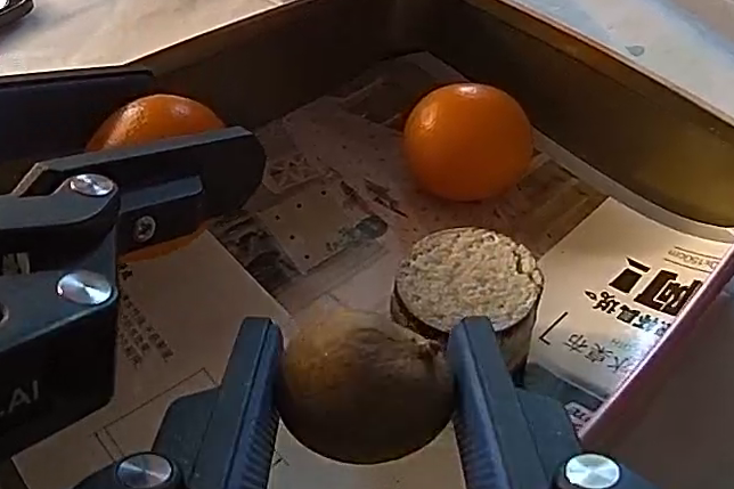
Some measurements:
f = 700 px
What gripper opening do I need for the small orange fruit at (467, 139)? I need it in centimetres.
3.8cm
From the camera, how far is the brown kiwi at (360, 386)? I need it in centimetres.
10.1cm
